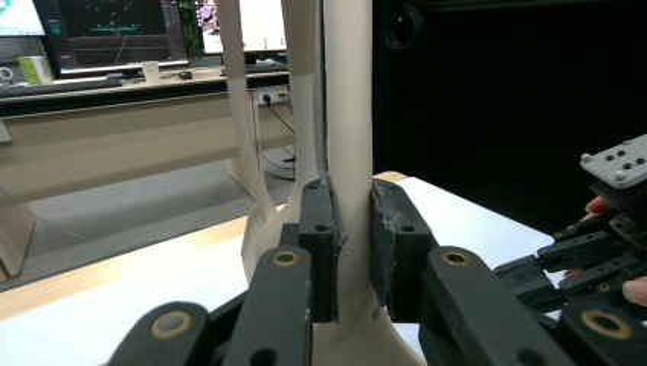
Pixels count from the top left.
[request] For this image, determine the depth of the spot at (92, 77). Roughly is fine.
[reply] 154 centimetres
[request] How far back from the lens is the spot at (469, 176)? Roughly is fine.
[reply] 130 centimetres
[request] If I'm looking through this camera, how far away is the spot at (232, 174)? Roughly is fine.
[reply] 217 centimetres
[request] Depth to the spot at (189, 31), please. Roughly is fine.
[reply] 167 centimetres
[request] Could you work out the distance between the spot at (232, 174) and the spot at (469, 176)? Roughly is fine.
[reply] 146 centimetres
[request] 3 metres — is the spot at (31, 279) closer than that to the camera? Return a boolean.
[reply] True
